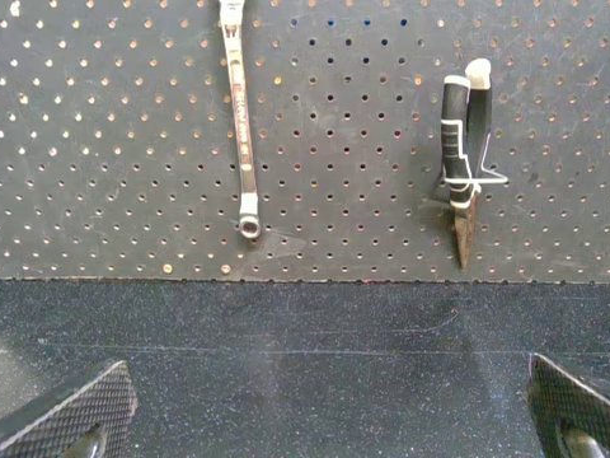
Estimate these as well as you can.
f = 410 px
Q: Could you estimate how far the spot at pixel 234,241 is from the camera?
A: 35.7 cm
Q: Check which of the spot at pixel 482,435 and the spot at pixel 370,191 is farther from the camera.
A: The spot at pixel 370,191
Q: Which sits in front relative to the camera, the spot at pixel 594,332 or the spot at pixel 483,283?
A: The spot at pixel 594,332
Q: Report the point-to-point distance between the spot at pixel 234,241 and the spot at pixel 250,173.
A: 6.3 cm
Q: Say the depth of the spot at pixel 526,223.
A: 34.0 cm
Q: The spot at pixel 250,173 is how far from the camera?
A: 33.1 cm
